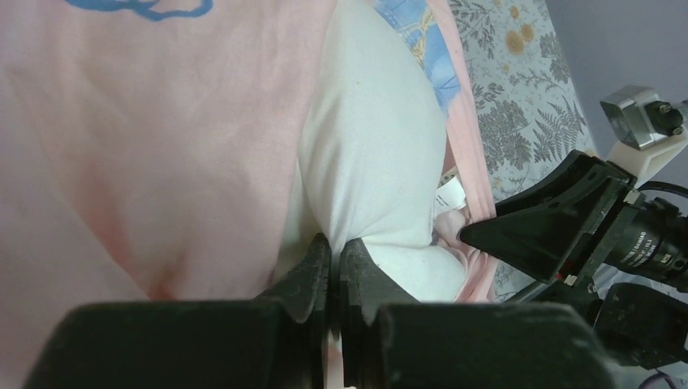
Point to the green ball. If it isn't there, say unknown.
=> unknown
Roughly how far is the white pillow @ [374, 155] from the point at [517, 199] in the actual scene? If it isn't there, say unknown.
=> 8.0 inches
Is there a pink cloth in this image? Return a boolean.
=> True
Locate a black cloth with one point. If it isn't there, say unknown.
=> unknown
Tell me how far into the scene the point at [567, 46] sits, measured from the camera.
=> 23.7 inches
